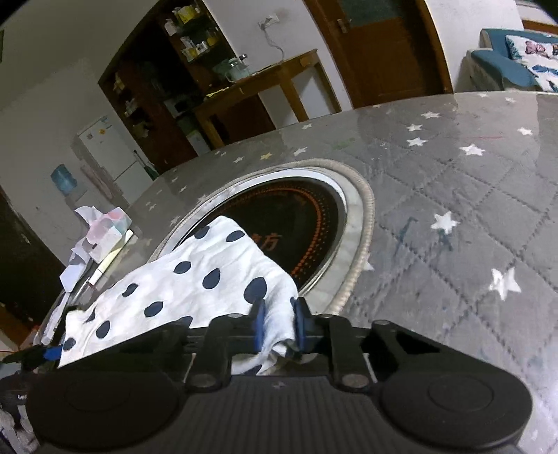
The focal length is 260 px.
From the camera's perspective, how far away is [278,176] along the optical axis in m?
0.355

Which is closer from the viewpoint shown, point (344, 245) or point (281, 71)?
point (344, 245)

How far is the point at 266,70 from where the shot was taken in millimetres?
1229

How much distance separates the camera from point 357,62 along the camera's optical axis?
1735 millimetres

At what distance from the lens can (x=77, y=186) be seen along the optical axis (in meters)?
2.645

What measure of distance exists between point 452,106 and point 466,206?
248mm

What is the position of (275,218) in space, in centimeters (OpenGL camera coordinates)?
(-0.4, 2.6, -28.3)

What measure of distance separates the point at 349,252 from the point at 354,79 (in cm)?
212.3

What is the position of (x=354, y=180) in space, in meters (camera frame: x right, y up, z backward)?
(0.081, 0.066, -0.263)

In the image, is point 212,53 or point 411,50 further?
point 212,53

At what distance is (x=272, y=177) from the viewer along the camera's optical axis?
361mm

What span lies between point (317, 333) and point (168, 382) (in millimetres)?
58

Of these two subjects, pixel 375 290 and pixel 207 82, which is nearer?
pixel 375 290

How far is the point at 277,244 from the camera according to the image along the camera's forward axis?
0.250m

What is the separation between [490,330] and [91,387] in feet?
0.568

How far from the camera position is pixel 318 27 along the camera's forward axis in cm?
147.2

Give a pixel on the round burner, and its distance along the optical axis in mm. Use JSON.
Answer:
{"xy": [296, 223], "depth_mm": 259}

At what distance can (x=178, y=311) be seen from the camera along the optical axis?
0.596ft
